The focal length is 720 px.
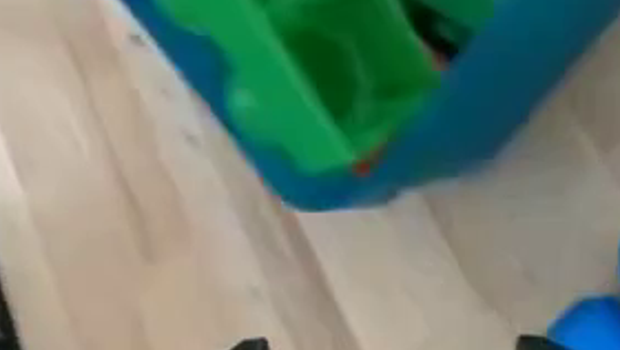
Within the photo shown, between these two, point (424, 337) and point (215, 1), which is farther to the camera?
point (424, 337)

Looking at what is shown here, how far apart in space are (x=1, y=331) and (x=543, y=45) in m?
0.29

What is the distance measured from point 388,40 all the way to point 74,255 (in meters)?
0.22

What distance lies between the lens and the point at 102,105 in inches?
12.22

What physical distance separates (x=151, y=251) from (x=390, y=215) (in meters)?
0.11

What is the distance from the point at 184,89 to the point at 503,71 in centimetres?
15.4

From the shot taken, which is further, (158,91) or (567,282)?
(158,91)

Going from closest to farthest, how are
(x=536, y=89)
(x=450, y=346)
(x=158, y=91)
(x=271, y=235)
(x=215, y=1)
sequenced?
(x=215, y=1), (x=536, y=89), (x=450, y=346), (x=271, y=235), (x=158, y=91)

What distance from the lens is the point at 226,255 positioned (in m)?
0.26

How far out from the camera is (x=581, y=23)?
16.5cm

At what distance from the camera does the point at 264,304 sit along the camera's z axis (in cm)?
25.1

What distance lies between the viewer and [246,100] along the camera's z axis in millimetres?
159

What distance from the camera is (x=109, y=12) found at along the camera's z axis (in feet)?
1.01

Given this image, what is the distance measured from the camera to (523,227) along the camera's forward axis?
193 millimetres

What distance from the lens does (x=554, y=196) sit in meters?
0.19

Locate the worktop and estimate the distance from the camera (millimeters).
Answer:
(162, 220), 285 millimeters

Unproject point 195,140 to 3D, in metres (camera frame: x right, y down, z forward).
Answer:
(-0.043, -0.012, 0.274)

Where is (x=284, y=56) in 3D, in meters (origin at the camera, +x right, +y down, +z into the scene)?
(-0.005, -0.023, 0.145)
